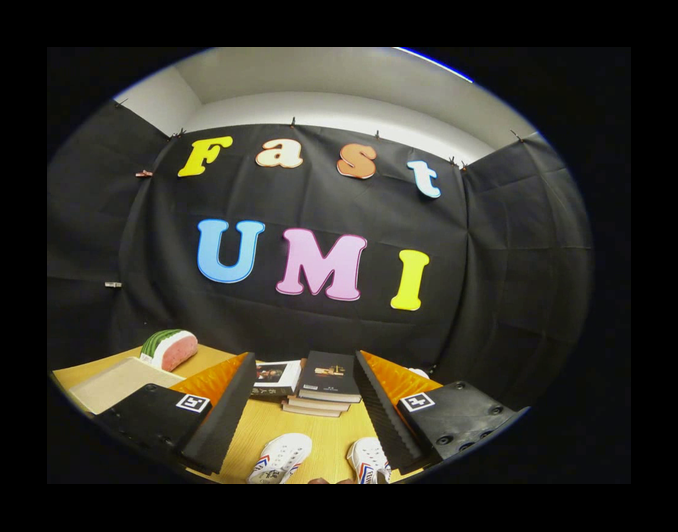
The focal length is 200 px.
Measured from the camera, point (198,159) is 30.2in away.
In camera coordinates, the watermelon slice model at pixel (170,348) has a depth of 15.6in.
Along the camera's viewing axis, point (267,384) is 15.8in out.
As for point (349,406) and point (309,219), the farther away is point (309,219).
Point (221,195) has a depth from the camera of 31.1in.
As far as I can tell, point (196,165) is 30.1in from the camera.
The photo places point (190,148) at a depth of 30.0in.
